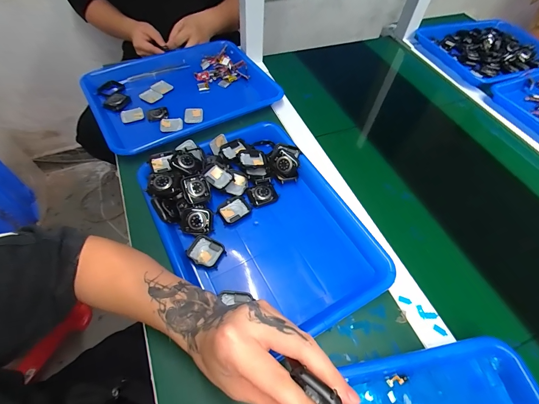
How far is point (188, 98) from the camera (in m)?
0.553
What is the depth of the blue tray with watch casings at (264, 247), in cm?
39.8
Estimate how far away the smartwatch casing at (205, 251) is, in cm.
37.7
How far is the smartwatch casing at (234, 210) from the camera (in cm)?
42.2
